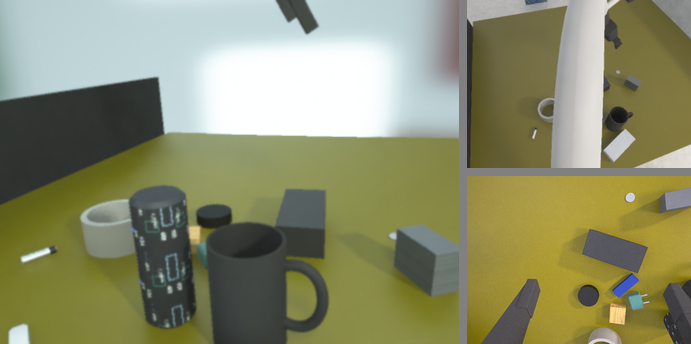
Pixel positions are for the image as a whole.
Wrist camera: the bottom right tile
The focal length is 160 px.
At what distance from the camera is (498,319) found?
0.53m

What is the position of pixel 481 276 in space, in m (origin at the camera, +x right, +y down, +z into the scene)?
(-0.314, 0.053, 0.515)

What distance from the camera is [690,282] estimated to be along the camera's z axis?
0.35 metres

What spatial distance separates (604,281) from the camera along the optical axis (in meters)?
0.41

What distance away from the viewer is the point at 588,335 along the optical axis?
17.78 inches

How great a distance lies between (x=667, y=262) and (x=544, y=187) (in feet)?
1.20

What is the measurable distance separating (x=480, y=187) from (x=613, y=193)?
1.258 ft

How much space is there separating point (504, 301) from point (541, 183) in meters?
0.37

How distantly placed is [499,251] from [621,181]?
395 millimetres

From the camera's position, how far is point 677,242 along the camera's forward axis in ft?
1.16

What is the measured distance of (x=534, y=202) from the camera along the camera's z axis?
1.400 ft

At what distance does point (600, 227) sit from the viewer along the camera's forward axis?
393mm

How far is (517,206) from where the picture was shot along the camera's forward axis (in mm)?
442

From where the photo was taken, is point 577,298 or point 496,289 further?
point 496,289

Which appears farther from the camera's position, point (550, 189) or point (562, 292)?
point (562, 292)

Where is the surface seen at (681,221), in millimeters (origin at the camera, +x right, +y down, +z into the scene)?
(233, -89, 345)

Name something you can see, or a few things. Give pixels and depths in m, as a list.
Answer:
- block [625, 285]: 0.388 m
- cap [588, 295]: 0.412 m
- plug [636, 300]: 0.376 m
- box [614, 250]: 0.351 m
- coin [630, 197]: 0.362 m
